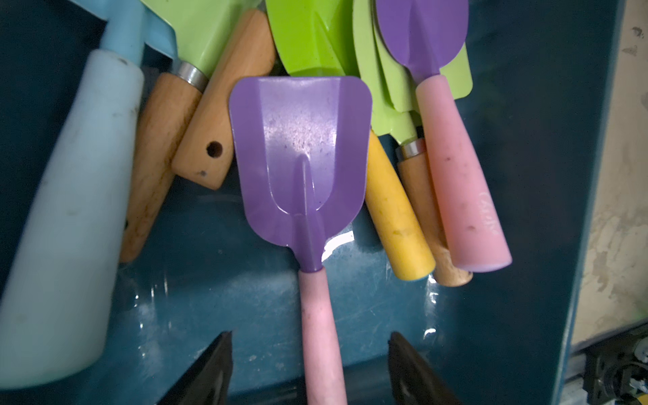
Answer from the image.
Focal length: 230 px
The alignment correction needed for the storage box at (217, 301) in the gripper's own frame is 6 cm to the left and 3 cm down.
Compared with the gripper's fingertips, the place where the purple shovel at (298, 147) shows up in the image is higher.
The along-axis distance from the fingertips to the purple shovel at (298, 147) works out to 5 cm.
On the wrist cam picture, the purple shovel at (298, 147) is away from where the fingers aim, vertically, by 6 cm up.
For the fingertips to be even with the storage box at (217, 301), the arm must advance 4 cm.
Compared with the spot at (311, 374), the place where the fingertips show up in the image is higher.
